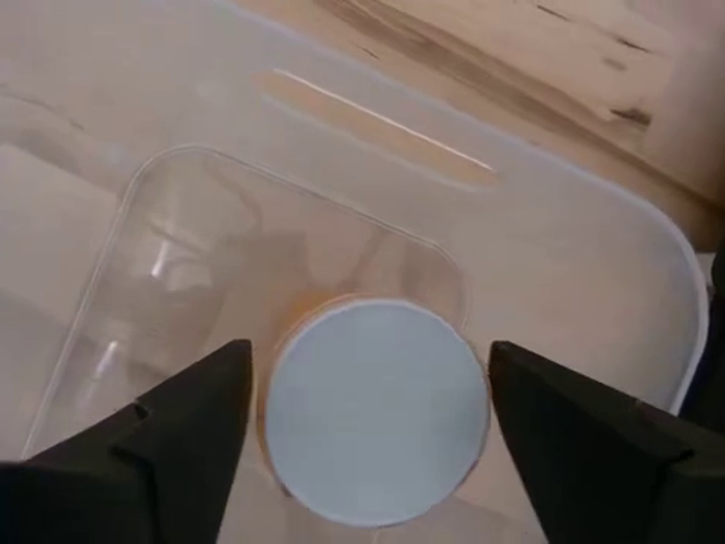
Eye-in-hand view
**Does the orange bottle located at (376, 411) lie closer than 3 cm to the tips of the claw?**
Yes.

